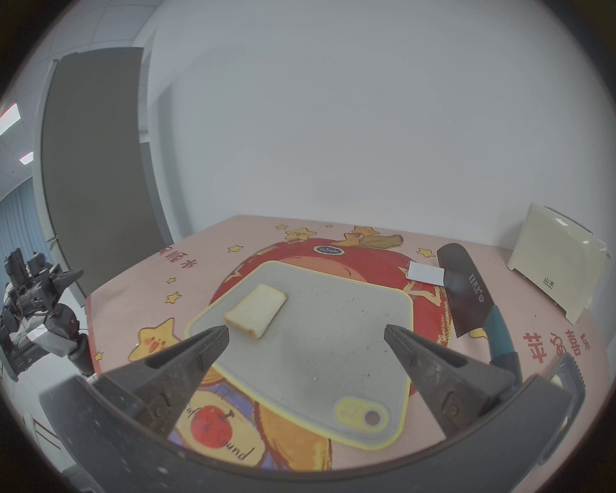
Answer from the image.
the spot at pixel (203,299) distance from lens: 8.7 in
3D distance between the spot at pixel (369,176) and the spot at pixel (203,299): 18.2 in
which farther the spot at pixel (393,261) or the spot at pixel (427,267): the spot at pixel (393,261)
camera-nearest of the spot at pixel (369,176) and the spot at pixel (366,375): the spot at pixel (366,375)
